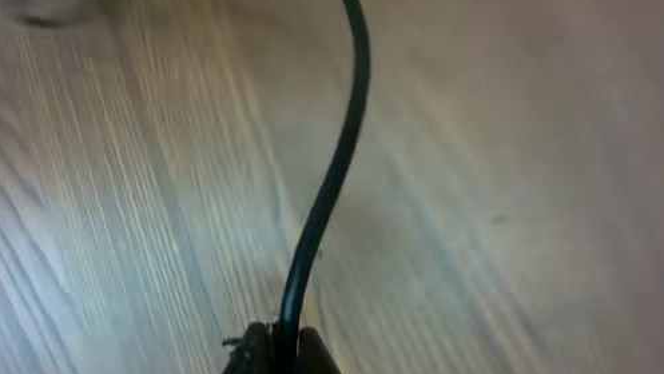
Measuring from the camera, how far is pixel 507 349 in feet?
0.911

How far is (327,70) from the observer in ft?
0.943

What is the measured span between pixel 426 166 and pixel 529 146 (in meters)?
0.066

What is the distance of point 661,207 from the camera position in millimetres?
284

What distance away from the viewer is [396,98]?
0.287 metres

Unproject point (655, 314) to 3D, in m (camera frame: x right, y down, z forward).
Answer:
(0.196, 0.078, 0.280)

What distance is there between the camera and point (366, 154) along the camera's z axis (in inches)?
11.19

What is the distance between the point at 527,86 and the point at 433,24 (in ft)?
0.235

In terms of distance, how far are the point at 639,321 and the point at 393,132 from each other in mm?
188

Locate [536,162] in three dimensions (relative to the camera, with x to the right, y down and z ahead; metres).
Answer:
(0.128, -0.016, 0.285)

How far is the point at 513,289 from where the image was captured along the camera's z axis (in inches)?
11.03

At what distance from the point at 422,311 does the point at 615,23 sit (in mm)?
221

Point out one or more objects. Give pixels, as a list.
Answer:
- thin black cable (342,152)

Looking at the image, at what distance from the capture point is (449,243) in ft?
0.923

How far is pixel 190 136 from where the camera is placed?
0.930ft
